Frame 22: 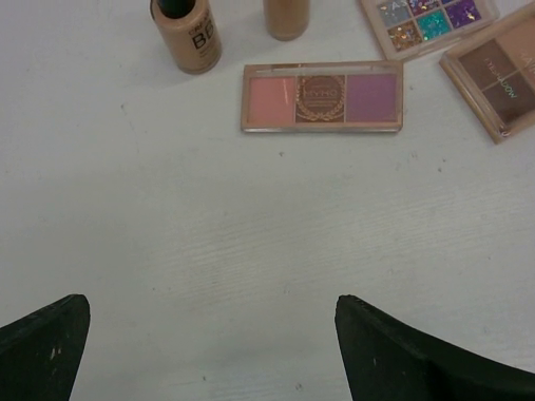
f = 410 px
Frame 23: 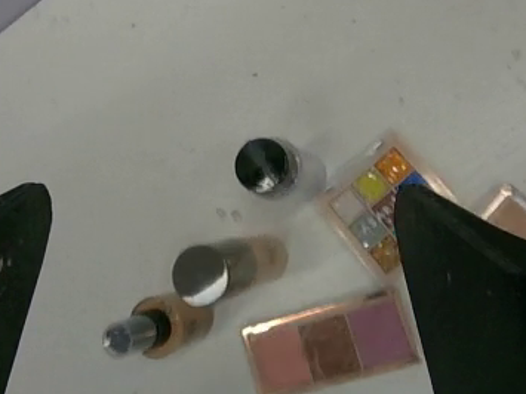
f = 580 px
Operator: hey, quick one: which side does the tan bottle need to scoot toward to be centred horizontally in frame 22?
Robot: Right
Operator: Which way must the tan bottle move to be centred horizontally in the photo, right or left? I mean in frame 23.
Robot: Right
